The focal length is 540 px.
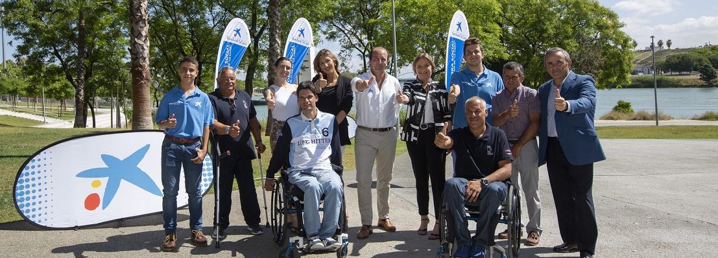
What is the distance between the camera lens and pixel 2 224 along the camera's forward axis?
17.5 feet

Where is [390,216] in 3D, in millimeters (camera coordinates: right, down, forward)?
(339, 949, 5871)

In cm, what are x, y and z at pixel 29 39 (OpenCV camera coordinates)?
(-1842, -502, 3019)

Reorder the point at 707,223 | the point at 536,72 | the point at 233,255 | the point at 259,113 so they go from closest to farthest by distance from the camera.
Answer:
the point at 233,255, the point at 707,223, the point at 536,72, the point at 259,113

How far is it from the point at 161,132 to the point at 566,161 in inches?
154

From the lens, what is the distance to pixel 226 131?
4.83 m

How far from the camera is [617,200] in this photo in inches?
263

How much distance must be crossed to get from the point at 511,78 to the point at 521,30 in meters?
34.9

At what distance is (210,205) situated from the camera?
21.3 ft

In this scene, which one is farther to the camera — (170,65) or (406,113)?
(170,65)

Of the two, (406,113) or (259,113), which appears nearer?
(406,113)

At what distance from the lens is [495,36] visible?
2919 cm

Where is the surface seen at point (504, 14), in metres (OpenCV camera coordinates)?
(10.16, -7.97, 37.59)

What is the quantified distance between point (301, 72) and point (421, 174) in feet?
19.9

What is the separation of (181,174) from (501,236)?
3.33 m

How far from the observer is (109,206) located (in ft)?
17.4

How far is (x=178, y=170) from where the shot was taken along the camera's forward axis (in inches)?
183

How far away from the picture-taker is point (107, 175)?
5242 millimetres

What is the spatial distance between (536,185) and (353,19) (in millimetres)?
31866

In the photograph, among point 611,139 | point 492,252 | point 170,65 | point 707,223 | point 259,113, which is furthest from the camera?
point 259,113

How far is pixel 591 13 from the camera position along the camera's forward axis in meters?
37.8

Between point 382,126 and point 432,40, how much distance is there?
20652 mm

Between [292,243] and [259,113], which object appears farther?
[259,113]
